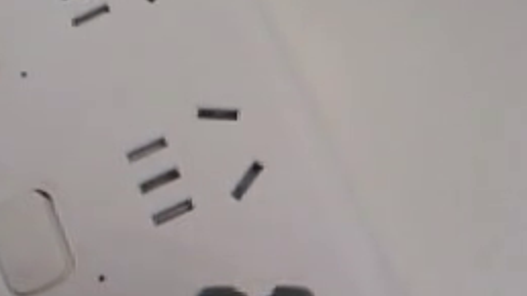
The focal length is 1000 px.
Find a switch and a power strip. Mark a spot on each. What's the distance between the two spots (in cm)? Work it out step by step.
Switch: at (27, 239), depth ≈ 18.0 cm
Power strip: at (117, 143), depth ≈ 18.3 cm
Gap in the image plane ≈ 2.3 cm
Depth gap = 18.3 - 18.0 = 0.3 cm
Distance = √(gap in the image plane² + depth gap²) = √(2.3² + 0.3²) = 2.3 cm
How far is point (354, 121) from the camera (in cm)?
20.7
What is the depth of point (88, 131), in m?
0.18
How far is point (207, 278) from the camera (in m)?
0.17
